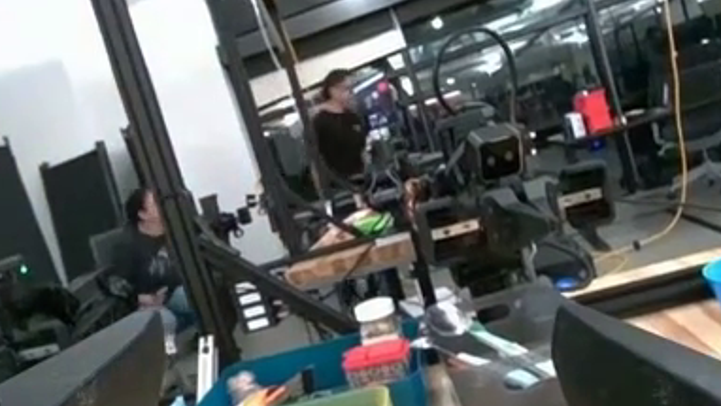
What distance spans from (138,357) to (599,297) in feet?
2.559

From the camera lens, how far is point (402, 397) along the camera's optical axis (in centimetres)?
57.5

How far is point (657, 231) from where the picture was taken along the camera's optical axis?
3590 mm

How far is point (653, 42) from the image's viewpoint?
13.733 ft

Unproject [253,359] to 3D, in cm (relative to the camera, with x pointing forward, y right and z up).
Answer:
(73.4, -13.1, -19.1)

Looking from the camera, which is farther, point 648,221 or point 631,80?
point 631,80

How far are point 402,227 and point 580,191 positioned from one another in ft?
4.545

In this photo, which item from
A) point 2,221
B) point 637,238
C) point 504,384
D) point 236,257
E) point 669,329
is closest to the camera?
point 504,384

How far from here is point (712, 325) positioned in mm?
650

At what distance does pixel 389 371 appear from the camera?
0.599 meters

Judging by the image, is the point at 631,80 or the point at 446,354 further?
the point at 631,80

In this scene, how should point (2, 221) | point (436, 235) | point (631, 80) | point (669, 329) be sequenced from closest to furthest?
point (436, 235) < point (669, 329) < point (2, 221) < point (631, 80)

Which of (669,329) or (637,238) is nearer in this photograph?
(669,329)

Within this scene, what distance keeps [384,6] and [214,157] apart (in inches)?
60.40

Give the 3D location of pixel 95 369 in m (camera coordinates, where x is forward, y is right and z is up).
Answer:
(0.078, -0.035, -0.022)

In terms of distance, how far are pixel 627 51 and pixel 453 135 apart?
4017 mm

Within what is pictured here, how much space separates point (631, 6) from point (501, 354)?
419.5 cm

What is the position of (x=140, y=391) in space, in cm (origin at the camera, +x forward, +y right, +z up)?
(8.9, -3.3, -2.8)

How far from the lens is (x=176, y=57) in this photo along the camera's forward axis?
3796mm

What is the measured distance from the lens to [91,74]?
12.688 feet

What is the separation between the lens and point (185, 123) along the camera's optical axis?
3794mm

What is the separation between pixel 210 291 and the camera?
79.7 cm

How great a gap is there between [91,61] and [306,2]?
146.5 centimetres
